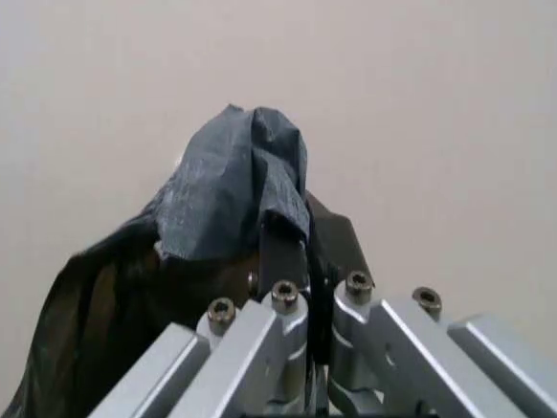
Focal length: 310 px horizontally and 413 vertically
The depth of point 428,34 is 13.7 in.
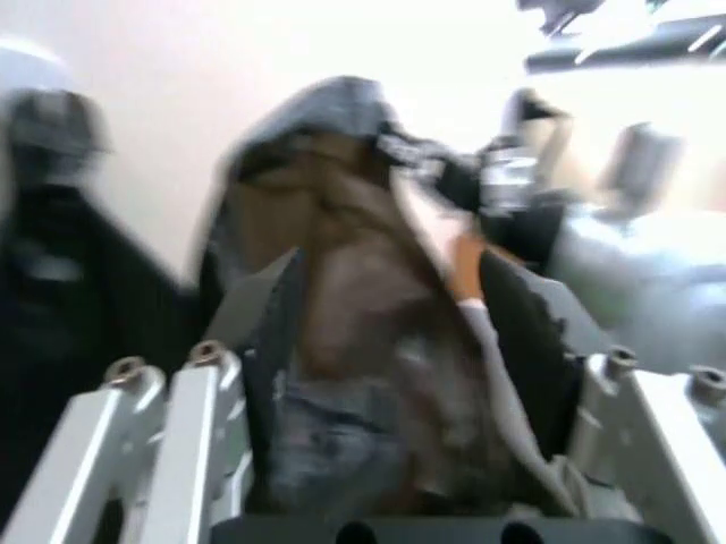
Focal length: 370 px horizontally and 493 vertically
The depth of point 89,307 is 12.6 in.
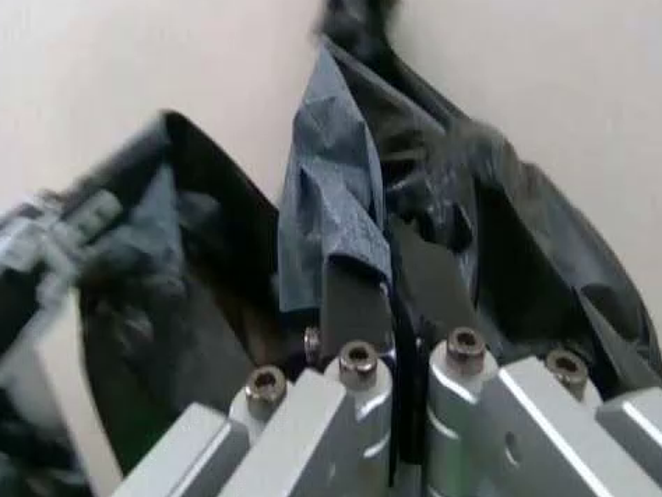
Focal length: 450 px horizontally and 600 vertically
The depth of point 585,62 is 14.5 in.
